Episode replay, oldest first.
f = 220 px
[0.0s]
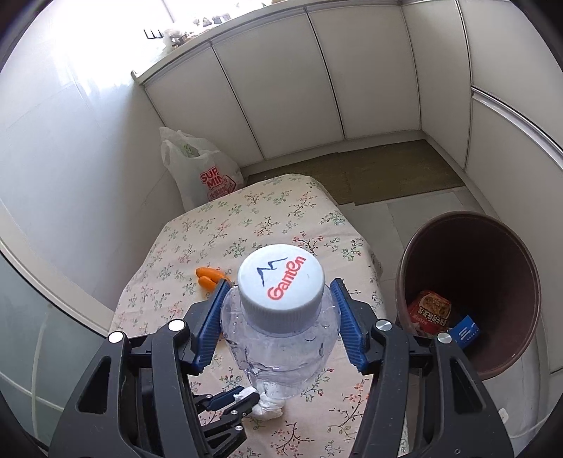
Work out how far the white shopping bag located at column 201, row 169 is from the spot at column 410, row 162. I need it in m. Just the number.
0.921

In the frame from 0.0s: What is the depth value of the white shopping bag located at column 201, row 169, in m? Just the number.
0.862

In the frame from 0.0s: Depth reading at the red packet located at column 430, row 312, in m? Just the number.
0.348

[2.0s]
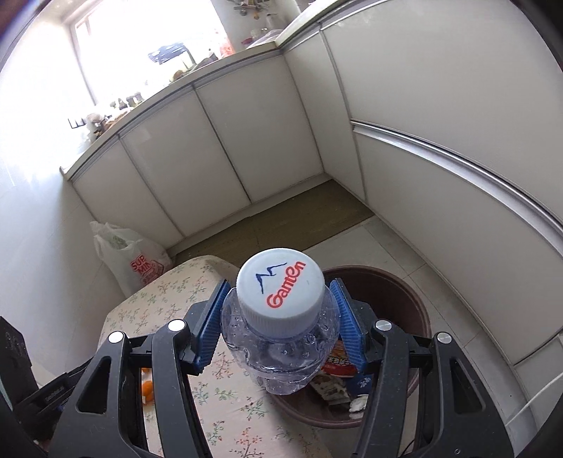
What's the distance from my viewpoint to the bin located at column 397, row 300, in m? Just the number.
0.307

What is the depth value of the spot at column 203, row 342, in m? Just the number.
0.071

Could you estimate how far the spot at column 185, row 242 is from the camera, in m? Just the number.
1.098

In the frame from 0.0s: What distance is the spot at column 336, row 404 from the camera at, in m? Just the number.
0.194

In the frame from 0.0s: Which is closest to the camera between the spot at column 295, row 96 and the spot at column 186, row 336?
spot at column 186, row 336

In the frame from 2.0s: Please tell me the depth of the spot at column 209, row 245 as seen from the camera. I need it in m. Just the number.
1.091

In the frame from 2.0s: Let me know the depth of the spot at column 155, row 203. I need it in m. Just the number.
0.925

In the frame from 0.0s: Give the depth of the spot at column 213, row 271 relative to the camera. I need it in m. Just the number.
0.381

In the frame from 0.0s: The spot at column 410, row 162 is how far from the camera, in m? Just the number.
0.807

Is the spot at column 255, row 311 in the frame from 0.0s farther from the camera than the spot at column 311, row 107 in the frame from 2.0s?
Nope

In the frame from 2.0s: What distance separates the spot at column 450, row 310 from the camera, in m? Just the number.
0.432

